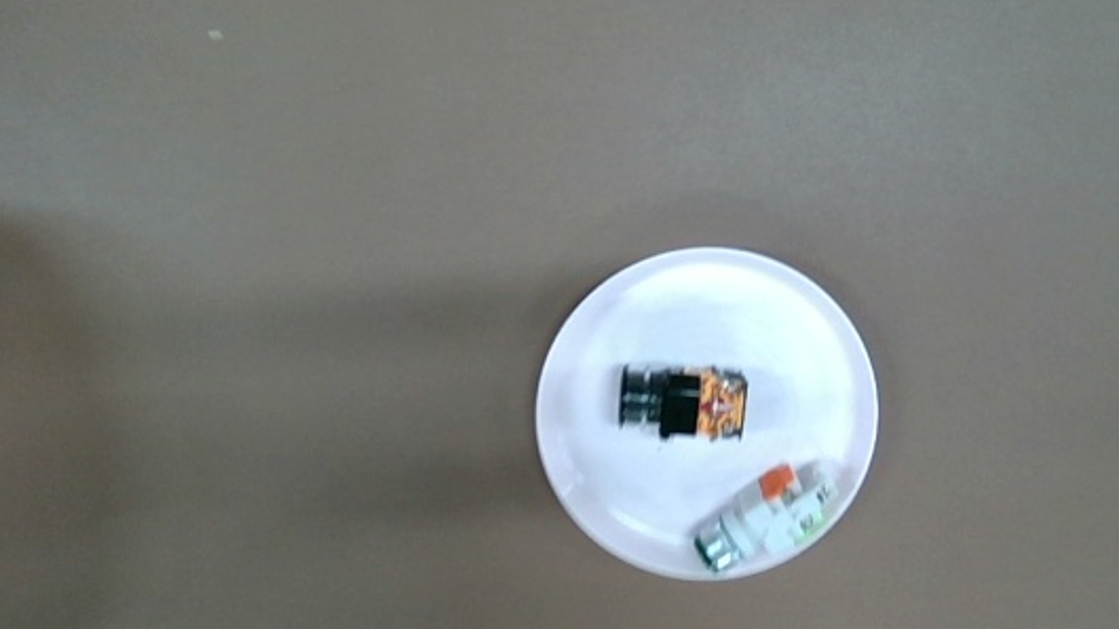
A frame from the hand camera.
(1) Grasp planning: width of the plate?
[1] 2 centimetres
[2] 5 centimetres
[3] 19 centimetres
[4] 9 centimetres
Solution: 3
